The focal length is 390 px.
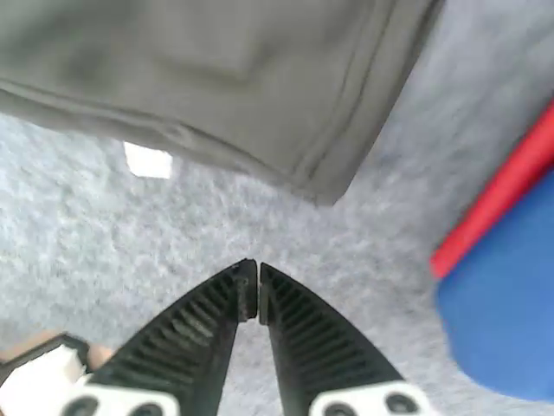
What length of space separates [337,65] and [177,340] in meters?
0.11

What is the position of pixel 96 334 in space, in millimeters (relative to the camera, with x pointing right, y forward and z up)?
(-110, 229, -73)

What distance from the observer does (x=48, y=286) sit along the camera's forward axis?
21.3 cm

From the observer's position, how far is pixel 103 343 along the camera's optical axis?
23.2 centimetres

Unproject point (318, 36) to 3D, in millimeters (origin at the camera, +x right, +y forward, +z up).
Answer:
(12, 140, 61)

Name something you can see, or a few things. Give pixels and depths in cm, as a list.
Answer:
- small white tag [148,159]: 17.1 cm
- blue shirt [511,313]: 13.2 cm

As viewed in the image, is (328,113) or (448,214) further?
(448,214)

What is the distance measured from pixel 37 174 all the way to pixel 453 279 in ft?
0.61

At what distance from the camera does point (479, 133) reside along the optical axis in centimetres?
15.5

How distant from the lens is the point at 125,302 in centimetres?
21.5

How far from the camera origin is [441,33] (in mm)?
137

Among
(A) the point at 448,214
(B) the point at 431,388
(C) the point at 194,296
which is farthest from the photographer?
(B) the point at 431,388

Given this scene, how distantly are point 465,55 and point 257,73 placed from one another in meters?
0.07

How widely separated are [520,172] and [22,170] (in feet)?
0.69

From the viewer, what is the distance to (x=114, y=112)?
0.16 metres

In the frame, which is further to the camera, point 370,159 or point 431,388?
point 431,388

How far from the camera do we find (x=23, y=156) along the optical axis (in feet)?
0.57

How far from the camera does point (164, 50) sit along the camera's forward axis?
0.481ft
